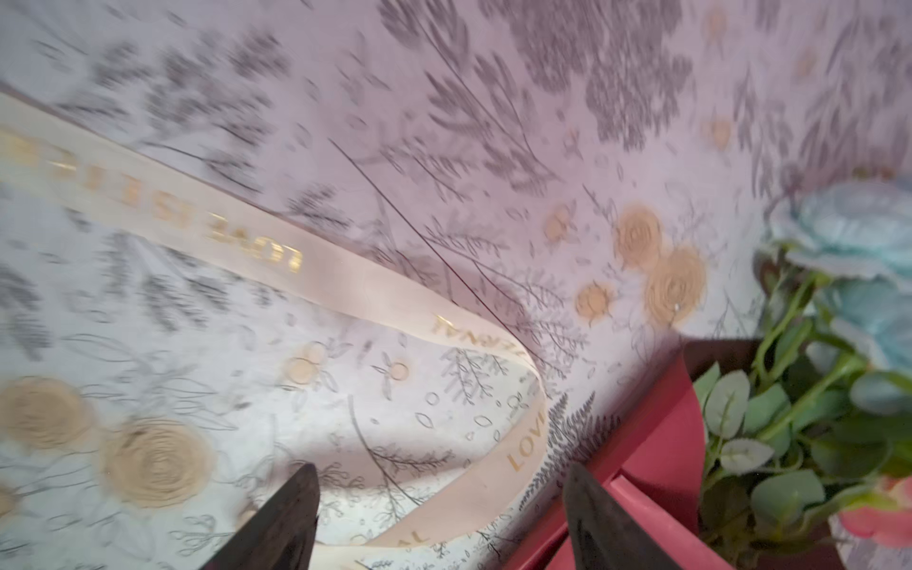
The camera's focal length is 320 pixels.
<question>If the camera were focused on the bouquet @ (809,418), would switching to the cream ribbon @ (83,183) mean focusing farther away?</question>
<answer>no</answer>
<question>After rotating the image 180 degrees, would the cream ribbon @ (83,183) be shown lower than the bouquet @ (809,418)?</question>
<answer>yes</answer>
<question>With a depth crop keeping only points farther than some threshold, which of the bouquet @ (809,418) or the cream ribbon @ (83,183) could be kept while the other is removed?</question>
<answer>the bouquet</answer>
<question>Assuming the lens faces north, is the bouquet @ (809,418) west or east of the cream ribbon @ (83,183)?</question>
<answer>east</answer>
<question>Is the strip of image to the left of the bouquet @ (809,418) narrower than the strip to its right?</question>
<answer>no</answer>
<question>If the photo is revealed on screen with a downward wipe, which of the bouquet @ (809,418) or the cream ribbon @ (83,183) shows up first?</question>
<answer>the cream ribbon</answer>
